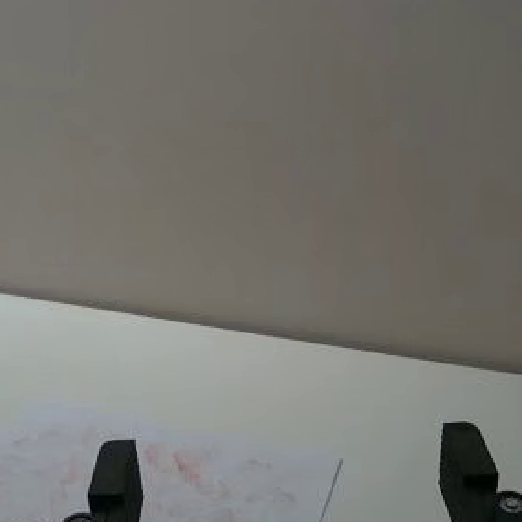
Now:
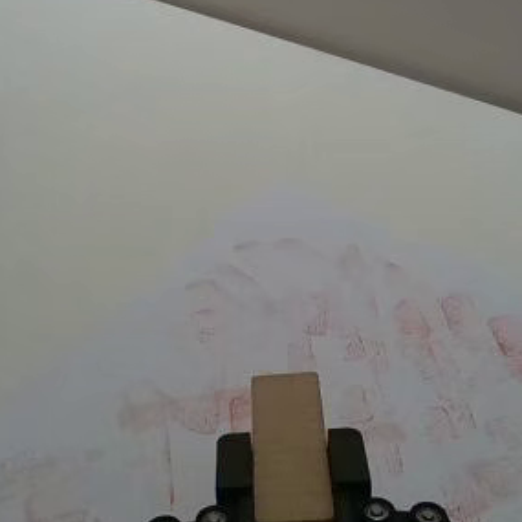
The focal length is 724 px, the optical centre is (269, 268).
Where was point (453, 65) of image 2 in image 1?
[156, 300]
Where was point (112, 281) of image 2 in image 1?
out of view
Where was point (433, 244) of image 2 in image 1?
[141, 417]
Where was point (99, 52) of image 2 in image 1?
out of view
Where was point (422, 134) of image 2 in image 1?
[136, 350]
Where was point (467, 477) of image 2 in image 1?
out of view
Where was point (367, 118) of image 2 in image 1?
[99, 345]
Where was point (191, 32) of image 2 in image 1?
out of view
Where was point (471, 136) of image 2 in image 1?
[169, 345]
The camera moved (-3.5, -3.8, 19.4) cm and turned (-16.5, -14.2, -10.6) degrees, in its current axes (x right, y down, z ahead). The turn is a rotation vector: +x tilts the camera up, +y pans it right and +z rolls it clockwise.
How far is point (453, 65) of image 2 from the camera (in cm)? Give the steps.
Match in image 1: (156, 300)
Lens distortion: small
With the camera's turn undone = (156, 300) rotated by (16.5, 14.2, 10.6) degrees = (352, 83)
Shift in x = 352 − 453 = -101 px
Pixels from centre = 352 − 269 = 83 px
Depth = (focal length × move right − pixels from centre × move ahead) / shift = (724 × (-3.5) − 83 × 19.4) / (-101) = (-2534 − 1610.2) / (-101) = -4144.2 / (-101) = 41.0 cm
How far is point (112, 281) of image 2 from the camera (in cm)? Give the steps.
Match in image 1: out of view, so can't triangulate
Estimated depth ≈ 26.7 cm
